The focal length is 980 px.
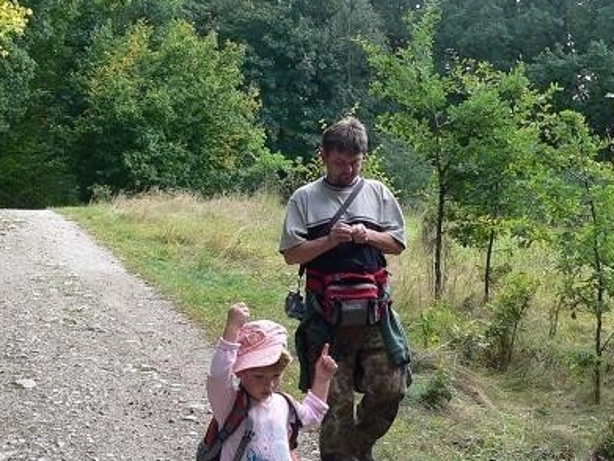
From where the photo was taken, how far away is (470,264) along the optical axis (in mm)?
13524

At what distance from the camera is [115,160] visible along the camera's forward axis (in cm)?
3010

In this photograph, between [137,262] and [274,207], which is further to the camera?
[274,207]

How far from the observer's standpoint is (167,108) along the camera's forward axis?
29.5 meters

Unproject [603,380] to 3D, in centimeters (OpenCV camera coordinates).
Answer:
(276, 140, 909)

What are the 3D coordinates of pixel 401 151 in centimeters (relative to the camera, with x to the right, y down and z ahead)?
(249, -209, 2595)

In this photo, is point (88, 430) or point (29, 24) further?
point (29, 24)

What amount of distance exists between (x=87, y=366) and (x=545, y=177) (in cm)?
463

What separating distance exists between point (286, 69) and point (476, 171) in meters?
27.7

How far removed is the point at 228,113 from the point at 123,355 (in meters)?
22.5

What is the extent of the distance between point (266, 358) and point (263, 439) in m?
0.32

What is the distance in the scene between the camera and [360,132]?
5.03 meters

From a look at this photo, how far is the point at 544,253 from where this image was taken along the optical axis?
13.4m

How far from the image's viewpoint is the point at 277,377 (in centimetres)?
368

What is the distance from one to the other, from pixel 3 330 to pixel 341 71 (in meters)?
30.3

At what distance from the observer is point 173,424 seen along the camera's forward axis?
692 cm

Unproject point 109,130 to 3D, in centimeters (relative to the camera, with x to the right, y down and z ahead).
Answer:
(-607, -305, 3006)

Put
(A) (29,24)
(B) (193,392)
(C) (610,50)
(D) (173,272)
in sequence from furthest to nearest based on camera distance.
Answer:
(C) (610,50) → (A) (29,24) → (D) (173,272) → (B) (193,392)

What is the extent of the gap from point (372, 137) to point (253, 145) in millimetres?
6509

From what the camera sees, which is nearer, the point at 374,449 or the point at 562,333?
the point at 374,449

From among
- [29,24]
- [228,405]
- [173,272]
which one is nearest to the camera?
[228,405]

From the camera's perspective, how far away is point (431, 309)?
9.94m

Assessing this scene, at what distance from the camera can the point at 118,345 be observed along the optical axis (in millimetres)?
8914
